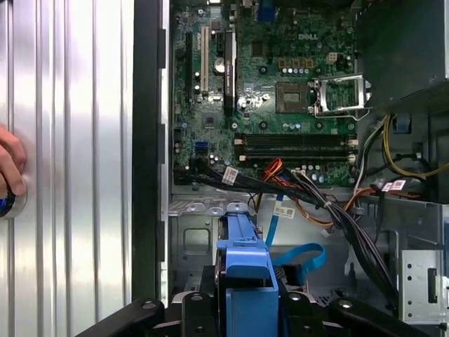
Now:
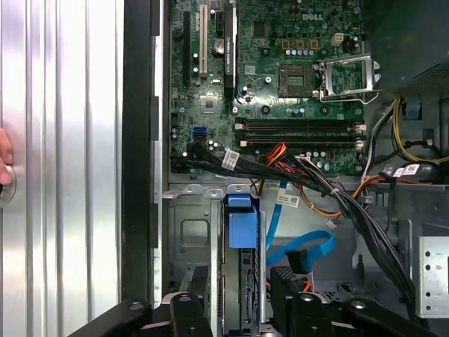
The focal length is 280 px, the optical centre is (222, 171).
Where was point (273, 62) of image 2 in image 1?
[271, 79]
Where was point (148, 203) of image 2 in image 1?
[155, 220]
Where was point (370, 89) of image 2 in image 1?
[362, 107]
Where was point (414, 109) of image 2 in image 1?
[404, 124]
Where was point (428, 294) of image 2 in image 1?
[410, 302]
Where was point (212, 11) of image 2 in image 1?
[213, 32]
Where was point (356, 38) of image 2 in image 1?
[348, 57]
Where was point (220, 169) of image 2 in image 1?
[220, 184]
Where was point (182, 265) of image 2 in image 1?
[184, 272]
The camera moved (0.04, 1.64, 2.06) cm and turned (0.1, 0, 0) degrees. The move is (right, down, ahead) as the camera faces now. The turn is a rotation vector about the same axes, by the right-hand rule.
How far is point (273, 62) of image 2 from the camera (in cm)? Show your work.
Same point in image 1: (271, 79)
Lens distortion: small
With the camera's turn undone = (271, 79) rotated by (-0.1, 0, 0) degrees = (271, 80)
Disparity in y = 80 - 62 = 18 px
Pixels from centre = 80 - 171 = -91 px
Depth = (focal length * move down - pixels from centre * move ahead) / disparity = (280 * 1.64 - (-91) * 2.06) / 18 = (459.2 - (-187.46)) / 18 = 646.66 / 18 = 35.9 cm
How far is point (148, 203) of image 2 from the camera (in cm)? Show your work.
Same point in image 1: (155, 220)
Lens distortion: small
With the camera's turn undone = (155, 220) rotated by (-0.1, 0, 0) degrees = (155, 221)
Disparity in y = 221 - 203 = 18 px
Pixels from centre = 221 - 171 = 50 px
Depth = (focal length * move down - pixels from centre * move ahead) / disparity = (280 * 1.64 - 50 * 2.06) / 18 = (459.2 - 103) / 18 = 356.2 / 18 = 19.8 cm
